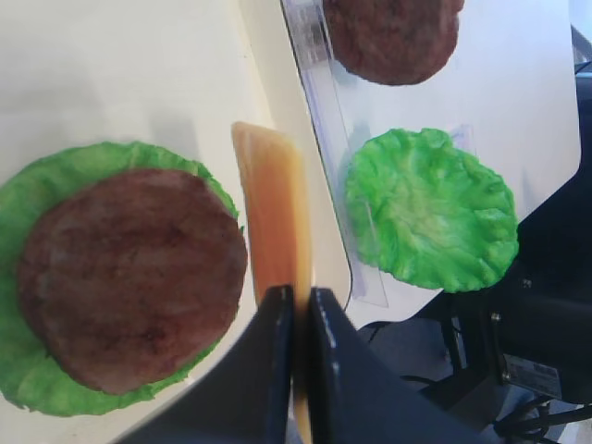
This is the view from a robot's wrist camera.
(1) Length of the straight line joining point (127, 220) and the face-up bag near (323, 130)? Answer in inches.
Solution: face-up bag not found
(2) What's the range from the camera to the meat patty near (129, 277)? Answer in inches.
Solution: 7.1
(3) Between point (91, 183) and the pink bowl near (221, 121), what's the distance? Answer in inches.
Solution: no pink bowl in view
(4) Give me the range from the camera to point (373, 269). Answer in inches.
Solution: 12.4
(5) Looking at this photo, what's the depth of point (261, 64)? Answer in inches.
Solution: 10.3
